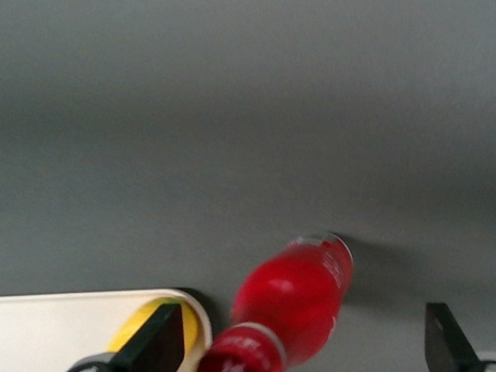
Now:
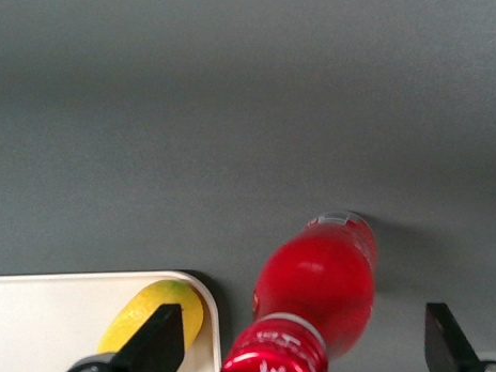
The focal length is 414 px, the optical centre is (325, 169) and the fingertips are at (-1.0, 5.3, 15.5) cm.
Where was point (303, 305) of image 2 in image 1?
[267, 315]
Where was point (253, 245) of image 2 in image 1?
[243, 264]
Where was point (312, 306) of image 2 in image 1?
[275, 316]
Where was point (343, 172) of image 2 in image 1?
[323, 196]
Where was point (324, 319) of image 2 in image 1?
[286, 328]
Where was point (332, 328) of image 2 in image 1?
[294, 337]
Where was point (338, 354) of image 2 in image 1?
[301, 357]
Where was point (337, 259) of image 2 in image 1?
[304, 275]
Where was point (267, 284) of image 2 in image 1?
[242, 298]
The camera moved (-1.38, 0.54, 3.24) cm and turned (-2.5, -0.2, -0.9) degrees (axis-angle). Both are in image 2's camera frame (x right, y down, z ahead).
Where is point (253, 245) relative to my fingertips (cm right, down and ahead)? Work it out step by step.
Same point in image 1: (243, 264)
Lens distortion: small
Without the rotation = (243, 264) rotated by (2.5, 0.2, 0.9) degrees = (244, 244)
Disparity in x = 244 - 253 = -9 px, too small to triangulate
Estimated depth ~ 29.0 cm
Right of the camera = (x - centre x) * depth / focal length = (253 - 325) * 29.0 / 414 = -5.0 cm
Down from the camera = (y - centre y) * depth / focal length = (245 - 169) * 29.0 / 414 = 5.3 cm
Offset = (right, down, depth) - fingertips = (-5.0, 5.3, 29.0) - (-1.0, 5.3, 15.5) = (-4.0, 0.0, 13.5) cm
If I closed now, would that point be between the fingertips? no
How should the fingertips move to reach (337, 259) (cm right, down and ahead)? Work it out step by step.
Same point in image 1: (304, 275)
Lens distortion: small
Without the rotation = (304, 275) rotated by (2.5, 0.2, 0.9) degrees = (304, 256)
Disparity in x = 304 - 337 = -33 px
Pixels from centre = 304 - 325 = -21 px
Depth = (focal length * move right - pixels from centre * move ahead) / disparity = (414 * (-1.38) - (-21) * 3.24) / (-33) = (-571.32 - (-68.04)) / (-33) = -503.28 / (-33) = 15.3 cm
Right of the camera = (x - centre x) * depth / focal length = (337 - 325) * 15.3 / 414 = 0.4 cm
Down from the camera = (y - centre y) * depth / focal length = (259 - 169) * 15.3 / 414 = 3.3 cm
Offset = (right, down, depth) - fingertips = (0.4, 3.3, 15.3) - (-1.0, 5.3, 15.5) = (1.4, -2.0, -0.2) cm
If I closed now, would that point be between the fingertips? no
